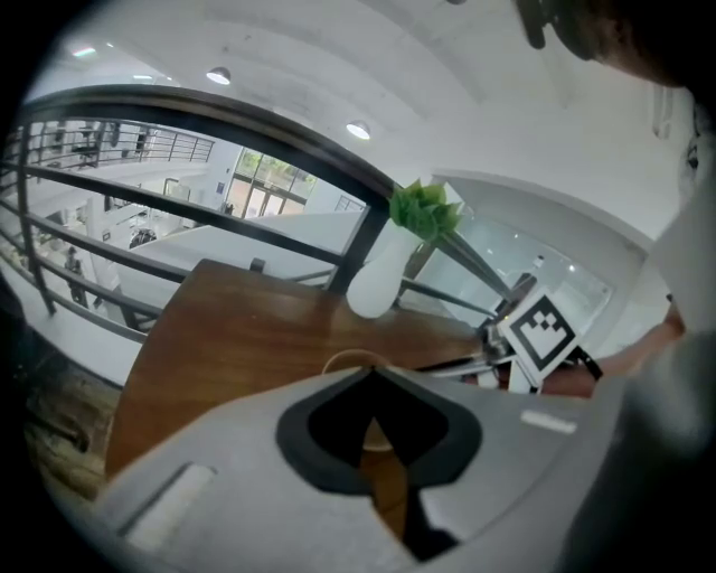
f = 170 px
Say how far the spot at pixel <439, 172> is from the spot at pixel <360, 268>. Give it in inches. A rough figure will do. Measured in 3D, the distance from the spot at pixel <439, 172> to the spot at pixel <360, 268> is 126 inches.
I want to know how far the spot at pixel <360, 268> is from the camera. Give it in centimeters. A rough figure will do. The spot at pixel <360, 268> has a depth from the camera of 48 centimeters.
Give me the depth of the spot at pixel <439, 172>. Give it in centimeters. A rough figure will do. The spot at pixel <439, 172> has a depth from the camera of 262 centimeters.
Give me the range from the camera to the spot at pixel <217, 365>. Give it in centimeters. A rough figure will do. From the lens, the spot at pixel <217, 365> is about 14 centimeters away.
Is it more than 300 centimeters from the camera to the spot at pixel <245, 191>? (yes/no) yes
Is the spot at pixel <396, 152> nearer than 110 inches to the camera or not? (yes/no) no
